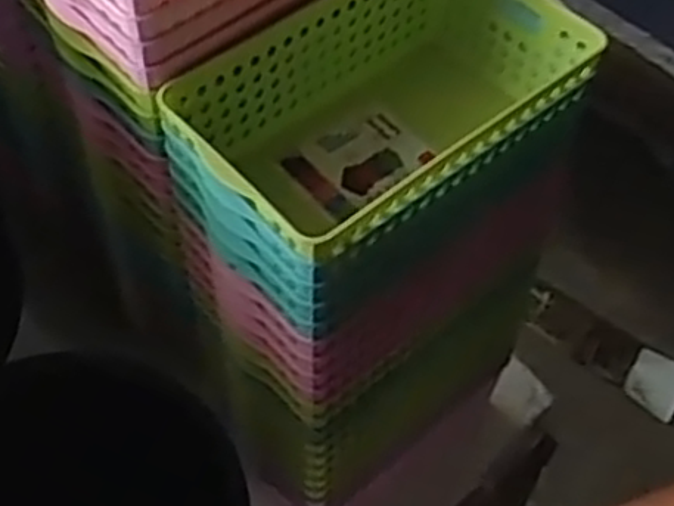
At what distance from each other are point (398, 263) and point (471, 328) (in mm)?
187

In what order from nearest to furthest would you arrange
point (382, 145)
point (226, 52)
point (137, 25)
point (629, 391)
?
point (137, 25) → point (226, 52) → point (382, 145) → point (629, 391)

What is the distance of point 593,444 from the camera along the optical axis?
1598 mm

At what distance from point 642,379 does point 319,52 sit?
3.604 feet

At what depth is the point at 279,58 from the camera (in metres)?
0.705

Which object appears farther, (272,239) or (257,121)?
(257,121)

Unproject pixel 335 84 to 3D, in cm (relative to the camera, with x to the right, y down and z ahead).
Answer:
(-0.1, -12.9, 75.8)

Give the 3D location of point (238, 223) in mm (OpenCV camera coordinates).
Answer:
(-63, -19, 633)

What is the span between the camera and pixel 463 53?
0.798 m

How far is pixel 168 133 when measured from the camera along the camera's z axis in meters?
0.660

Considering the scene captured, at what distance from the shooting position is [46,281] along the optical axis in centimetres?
107.4

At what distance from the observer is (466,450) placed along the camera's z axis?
1.036m

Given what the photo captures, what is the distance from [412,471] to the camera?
102.0 centimetres

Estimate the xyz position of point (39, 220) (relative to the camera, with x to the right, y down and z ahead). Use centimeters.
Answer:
(-30.8, -3.3, 101.8)

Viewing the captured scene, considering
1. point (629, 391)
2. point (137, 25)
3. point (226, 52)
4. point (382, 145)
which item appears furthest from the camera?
point (629, 391)

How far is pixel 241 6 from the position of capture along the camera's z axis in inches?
25.55

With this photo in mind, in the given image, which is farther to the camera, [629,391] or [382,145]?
[629,391]

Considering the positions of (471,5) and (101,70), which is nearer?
(101,70)

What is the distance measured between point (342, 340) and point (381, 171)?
128 millimetres

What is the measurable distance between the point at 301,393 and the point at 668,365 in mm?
1066

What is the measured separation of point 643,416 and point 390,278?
1.060m

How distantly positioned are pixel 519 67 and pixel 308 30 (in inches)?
6.64

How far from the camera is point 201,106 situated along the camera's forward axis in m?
0.682
